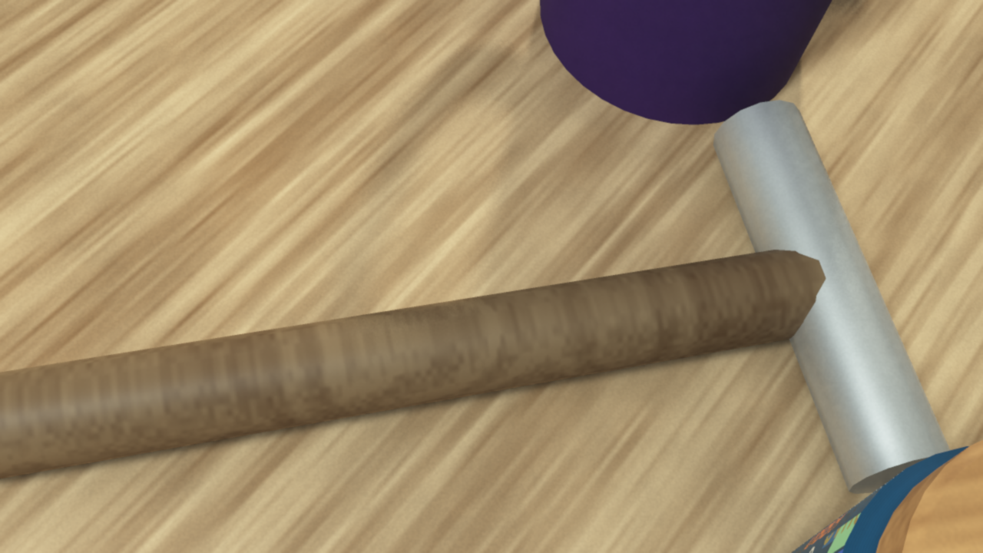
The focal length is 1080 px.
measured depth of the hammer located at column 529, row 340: 27.1 cm
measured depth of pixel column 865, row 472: 26.9 cm
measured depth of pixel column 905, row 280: 32.0 cm
